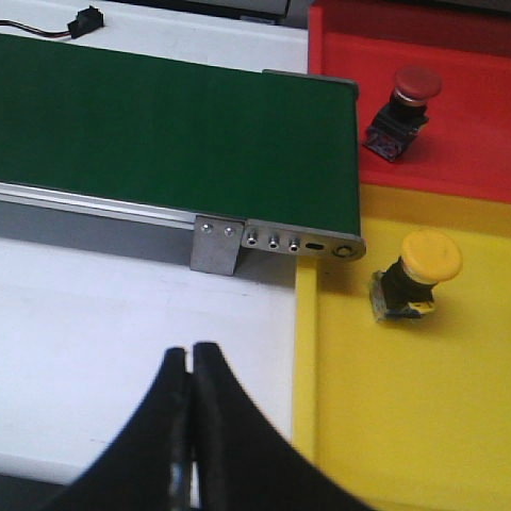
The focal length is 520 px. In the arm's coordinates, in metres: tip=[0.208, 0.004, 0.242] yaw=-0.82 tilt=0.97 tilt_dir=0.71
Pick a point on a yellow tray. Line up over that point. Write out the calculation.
Yellow tray: pixel (446, 427)
Going straight down, the gripper lands: below the picture
Gap right in the picture ≈ 0.176 m
Gap up in the picture ≈ 0.058 m
Picture right, in the arm's axes = (cos(yaw), sin(yaw)) = (cos(-0.82), sin(-0.82)) = (0.682, -0.731)
Picture up, in the arm's axes = (-sin(yaw), cos(yaw)) = (0.731, 0.682)
Move = gap right × picture right + gap up × picture up = 0.176 × (0.682, -0.731) + 0.058 × (0.731, 0.682) = (0.162, -0.089) m
New position = tip + move = (0.208, 0.004) + (0.162, -0.089) = (0.370, -0.085) m
Distance to move = √(0.162² + (-0.089)²) = 0.185 m
Lined up already (within 0.02 m)? 0.185 ≥ 0.02, so no
